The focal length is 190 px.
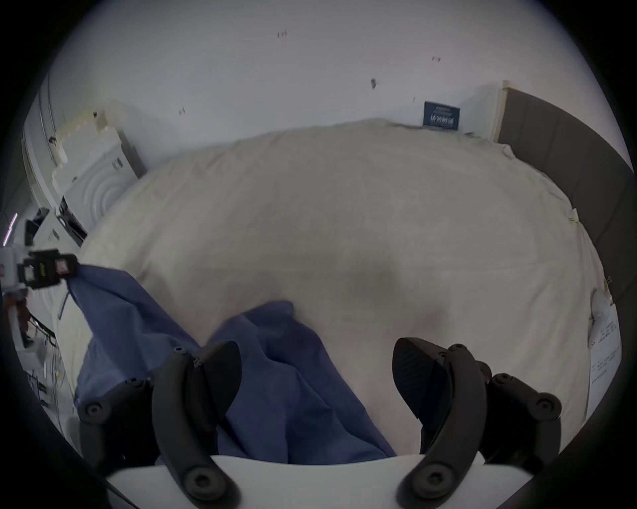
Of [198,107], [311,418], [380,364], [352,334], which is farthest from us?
[198,107]

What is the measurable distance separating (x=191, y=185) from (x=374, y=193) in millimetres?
496

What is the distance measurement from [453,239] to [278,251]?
23.3cm

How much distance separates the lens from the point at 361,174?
1.085ft

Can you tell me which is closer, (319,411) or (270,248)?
(319,411)

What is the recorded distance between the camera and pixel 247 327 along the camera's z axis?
0.171 m

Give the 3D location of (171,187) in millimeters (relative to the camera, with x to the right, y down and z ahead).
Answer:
(-504, -232, 487)

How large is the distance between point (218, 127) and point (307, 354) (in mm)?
1093

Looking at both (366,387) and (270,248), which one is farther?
(270,248)

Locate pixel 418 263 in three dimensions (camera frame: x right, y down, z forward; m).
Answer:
(0.114, 0.010, 0.198)

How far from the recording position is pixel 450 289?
0.567 ft

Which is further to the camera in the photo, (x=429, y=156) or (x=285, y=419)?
(x=429, y=156)

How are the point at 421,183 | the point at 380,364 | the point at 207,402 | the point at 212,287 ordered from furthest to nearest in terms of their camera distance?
1. the point at 421,183
2. the point at 212,287
3. the point at 380,364
4. the point at 207,402

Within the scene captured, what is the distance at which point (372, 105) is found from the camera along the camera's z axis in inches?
24.20

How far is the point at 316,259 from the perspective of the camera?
22.2 centimetres

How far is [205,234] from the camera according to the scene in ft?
0.927

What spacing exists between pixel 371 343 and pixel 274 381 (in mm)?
94

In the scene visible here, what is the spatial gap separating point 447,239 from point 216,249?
12.90 inches

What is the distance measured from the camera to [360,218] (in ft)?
0.836

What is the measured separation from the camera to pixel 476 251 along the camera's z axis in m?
0.193

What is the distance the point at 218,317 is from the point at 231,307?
0.021m

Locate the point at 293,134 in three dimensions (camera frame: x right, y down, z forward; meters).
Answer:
(-0.092, -0.438, 0.592)

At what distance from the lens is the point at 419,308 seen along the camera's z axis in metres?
0.169
